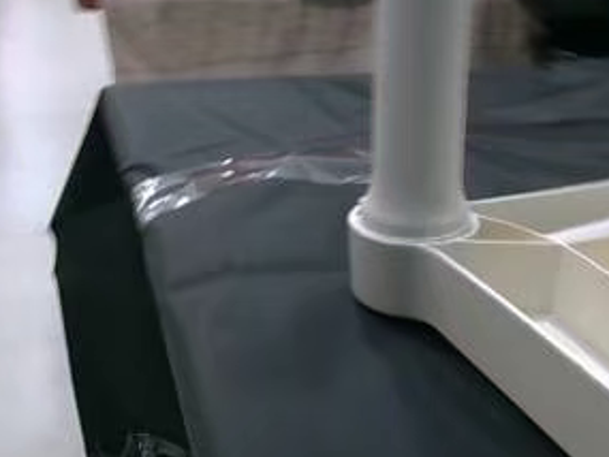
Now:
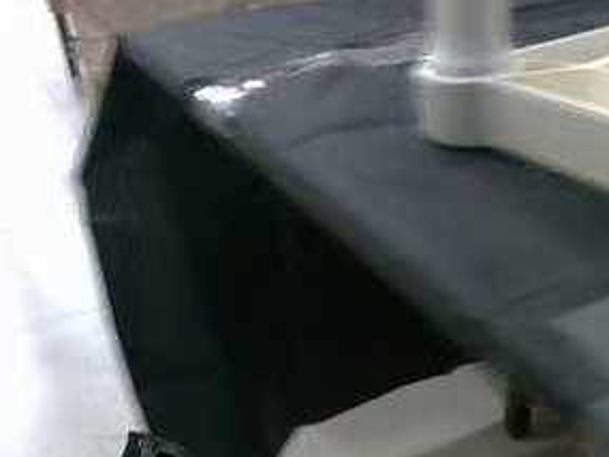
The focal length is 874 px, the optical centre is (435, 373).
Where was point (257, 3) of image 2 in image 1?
[308, 54]
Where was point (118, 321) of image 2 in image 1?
[76, 383]
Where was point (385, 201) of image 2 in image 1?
[246, 397]
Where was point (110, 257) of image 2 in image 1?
[73, 317]
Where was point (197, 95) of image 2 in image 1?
[137, 183]
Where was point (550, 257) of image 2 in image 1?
out of view
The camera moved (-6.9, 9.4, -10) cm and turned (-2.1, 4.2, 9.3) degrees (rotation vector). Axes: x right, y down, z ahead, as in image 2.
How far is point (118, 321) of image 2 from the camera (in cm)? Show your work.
In image 1: (76, 383)
Lens distortion: small
Without the rotation = (76, 383) rotated by (2.1, -4.2, -9.3) degrees = (3, 416)
Parallax in x = 3 - 118 = -115 px
Pixels from centre = 3 - 435 = -432 px
Depth = (focal length · move right - pixels from centre · move ahead) / parallax = (874 · (-6.9) - (-432) · (-10)) / (-115) = (-6030.6 - 4320) / (-115) = -10350.6 / (-115) = 90.0 cm
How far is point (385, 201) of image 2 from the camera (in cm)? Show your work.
In image 1: (246, 397)
Lens distortion: small
Without the rotation = (246, 397) rotated by (2.1, -4.2, -9.3) degrees = (182, 401)
Parallax in x = 182 - 385 = -203 px
Pixels from centre = 182 - 435 = -253 px
Depth = (focal length · move right - pixels from centre · move ahead) / parallax = (874 · (-6.9) - (-253) · (-10)) / (-203) = (-6030.6 - 2530) / (-203) = -8560.6 / (-203) = 42.2 cm
